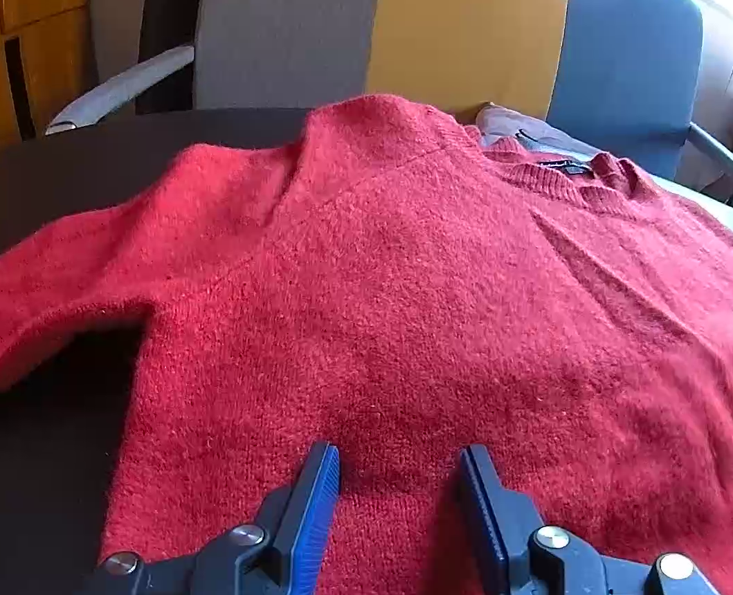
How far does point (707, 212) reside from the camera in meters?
0.279

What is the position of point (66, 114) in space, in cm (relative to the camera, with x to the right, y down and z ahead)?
(-42.8, -27.0, 44.6)

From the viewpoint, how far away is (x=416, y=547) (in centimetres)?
10.2

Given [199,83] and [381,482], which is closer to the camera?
[381,482]

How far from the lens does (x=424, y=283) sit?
0.170 metres

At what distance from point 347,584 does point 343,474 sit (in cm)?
3.3

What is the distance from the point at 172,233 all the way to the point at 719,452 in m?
0.256

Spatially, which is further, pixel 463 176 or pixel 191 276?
pixel 463 176

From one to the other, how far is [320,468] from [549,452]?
75mm

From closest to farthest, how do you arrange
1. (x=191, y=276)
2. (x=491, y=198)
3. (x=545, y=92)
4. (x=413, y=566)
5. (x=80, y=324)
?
(x=413, y=566)
(x=80, y=324)
(x=191, y=276)
(x=491, y=198)
(x=545, y=92)

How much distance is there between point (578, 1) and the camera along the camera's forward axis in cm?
63.6

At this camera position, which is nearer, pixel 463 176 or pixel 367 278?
pixel 367 278

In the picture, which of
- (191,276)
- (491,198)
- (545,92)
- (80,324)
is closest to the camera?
(80,324)

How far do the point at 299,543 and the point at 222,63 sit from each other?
3.086 ft

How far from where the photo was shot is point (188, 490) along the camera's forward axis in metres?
0.106

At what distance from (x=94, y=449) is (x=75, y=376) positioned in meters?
0.036

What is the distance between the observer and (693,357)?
155 mm

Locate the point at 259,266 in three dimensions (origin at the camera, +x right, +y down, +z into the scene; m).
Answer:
(-0.044, -0.013, 0.169)

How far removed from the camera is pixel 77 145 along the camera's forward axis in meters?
0.309

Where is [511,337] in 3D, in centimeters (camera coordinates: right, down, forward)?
(5.5, 1.5, 15.3)

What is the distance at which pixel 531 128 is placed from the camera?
0.741 meters

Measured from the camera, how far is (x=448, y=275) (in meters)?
0.175

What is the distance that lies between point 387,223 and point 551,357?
0.315 ft
